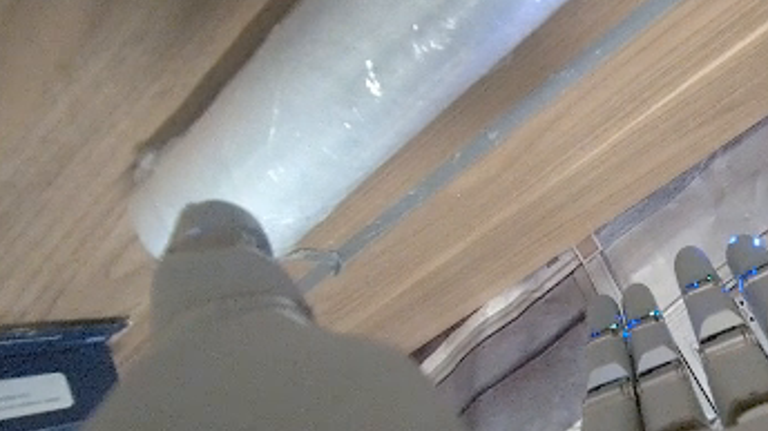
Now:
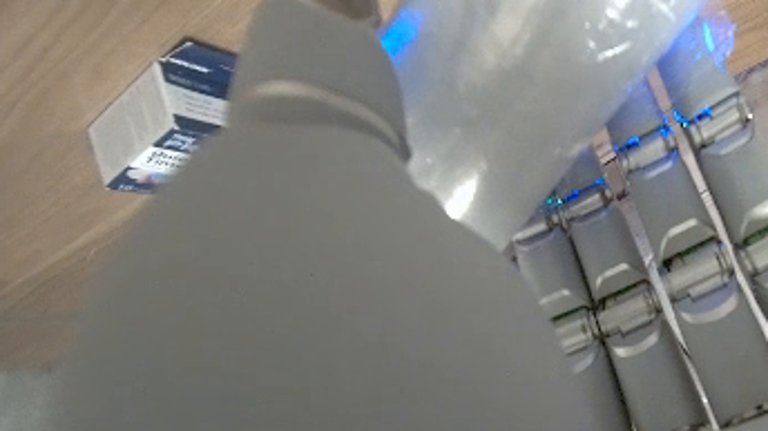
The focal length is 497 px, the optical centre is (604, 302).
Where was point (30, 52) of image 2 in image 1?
out of view
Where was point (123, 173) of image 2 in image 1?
out of view
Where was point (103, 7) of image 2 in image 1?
out of view
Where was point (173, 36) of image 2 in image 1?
out of view
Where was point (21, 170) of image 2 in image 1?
out of view
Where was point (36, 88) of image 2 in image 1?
out of view
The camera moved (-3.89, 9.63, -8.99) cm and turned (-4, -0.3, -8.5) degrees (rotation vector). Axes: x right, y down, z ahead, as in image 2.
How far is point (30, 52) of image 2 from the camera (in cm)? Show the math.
Same point in image 1: out of view, so can't triangulate
Estimated depth ~ 24.9 cm
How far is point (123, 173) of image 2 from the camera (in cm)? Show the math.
Same point in image 1: out of view, so can't triangulate
Estimated depth ~ 30.6 cm
